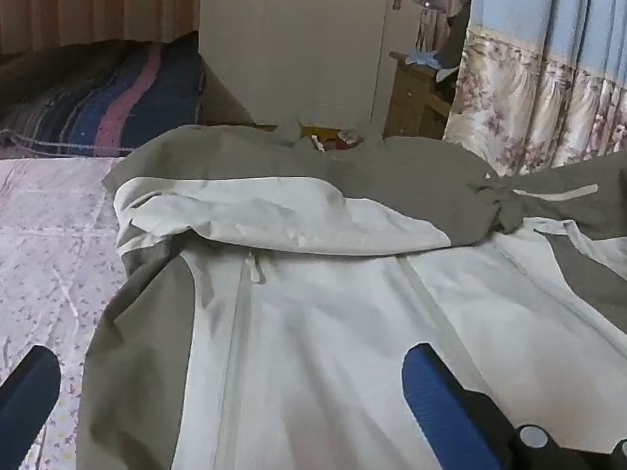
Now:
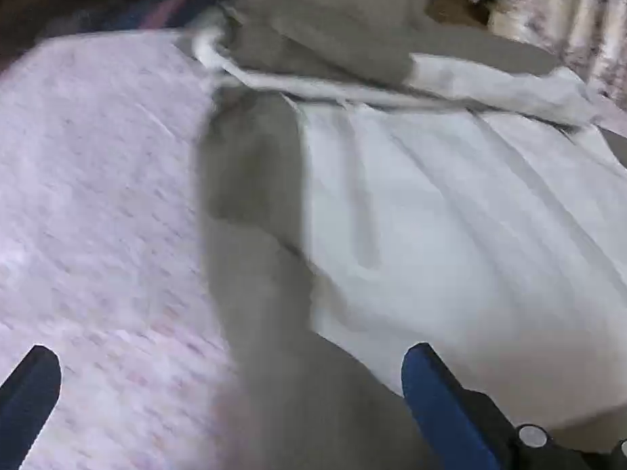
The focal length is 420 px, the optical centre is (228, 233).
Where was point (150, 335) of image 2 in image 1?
out of view
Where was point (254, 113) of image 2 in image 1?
[153, 300]
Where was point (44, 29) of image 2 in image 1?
[9, 116]
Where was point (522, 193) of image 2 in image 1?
hidden
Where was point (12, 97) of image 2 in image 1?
out of view
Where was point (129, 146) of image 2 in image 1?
[36, 326]
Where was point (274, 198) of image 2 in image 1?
[149, 418]
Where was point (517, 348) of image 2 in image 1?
out of view
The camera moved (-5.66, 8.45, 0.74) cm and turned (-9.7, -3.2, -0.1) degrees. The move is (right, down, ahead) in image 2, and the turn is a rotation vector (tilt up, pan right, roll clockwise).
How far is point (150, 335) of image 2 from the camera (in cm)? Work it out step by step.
Same point in image 1: out of view, so can't triangulate
Depth ≈ 18.3 cm
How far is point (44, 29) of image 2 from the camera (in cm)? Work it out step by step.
Same point in image 1: (9, 116)
Lens distortion: too large to triangulate
Depth ≈ 125.4 cm
